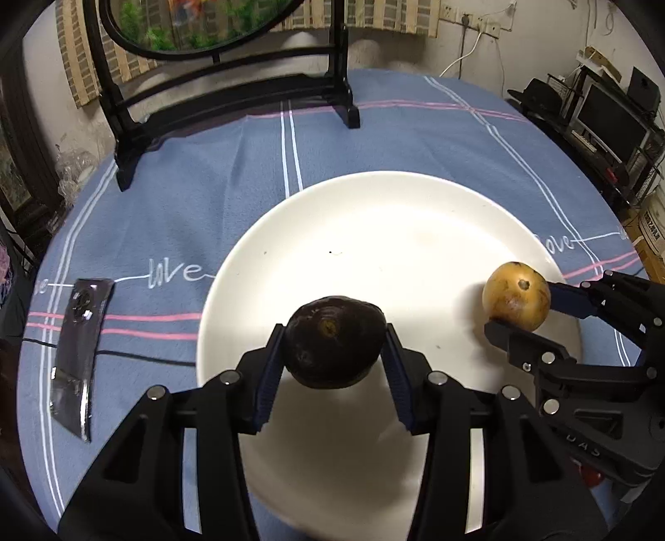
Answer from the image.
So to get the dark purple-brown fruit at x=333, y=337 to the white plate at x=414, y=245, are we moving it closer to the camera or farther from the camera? Farther
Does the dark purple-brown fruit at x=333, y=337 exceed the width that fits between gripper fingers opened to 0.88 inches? Yes
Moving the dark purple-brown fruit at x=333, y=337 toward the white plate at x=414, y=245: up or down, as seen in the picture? Up
